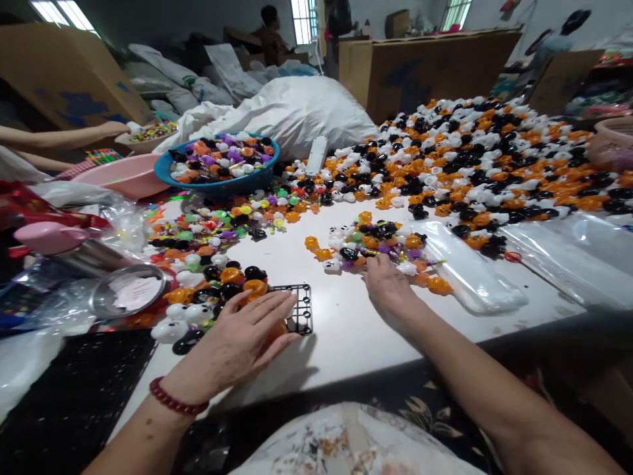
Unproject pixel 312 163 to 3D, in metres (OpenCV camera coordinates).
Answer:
(-0.010, -0.355, 0.758)

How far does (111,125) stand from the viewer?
0.983m

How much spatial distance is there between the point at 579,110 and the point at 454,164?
10.525 ft

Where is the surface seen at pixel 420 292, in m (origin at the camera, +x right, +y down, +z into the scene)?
(0.221, 0.155, 0.431)

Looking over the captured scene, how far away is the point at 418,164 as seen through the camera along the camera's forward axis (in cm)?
68.9

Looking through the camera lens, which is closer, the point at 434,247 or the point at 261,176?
the point at 434,247

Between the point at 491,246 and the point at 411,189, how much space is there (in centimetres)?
32.7

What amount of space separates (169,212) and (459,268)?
907mm

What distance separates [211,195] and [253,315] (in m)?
0.580

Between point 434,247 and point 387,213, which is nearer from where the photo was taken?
point 434,247

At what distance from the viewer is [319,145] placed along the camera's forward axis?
758 mm

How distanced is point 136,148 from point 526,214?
1.654 meters

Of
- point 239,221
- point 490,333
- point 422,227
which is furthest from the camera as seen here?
point 239,221

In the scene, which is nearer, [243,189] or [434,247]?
[434,247]

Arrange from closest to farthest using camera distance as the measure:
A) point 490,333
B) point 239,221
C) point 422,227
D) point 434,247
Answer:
point 490,333
point 434,247
point 422,227
point 239,221

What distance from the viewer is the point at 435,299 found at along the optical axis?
1.381 ft

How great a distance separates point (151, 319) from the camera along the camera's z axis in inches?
16.35

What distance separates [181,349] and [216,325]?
0.078 m

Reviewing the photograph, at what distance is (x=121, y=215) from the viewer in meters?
0.646

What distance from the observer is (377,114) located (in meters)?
0.976

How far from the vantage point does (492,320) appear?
0.371 meters

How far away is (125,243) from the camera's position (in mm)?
577

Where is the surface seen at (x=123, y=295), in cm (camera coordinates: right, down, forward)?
(-40.6, 16.3, 45.6)
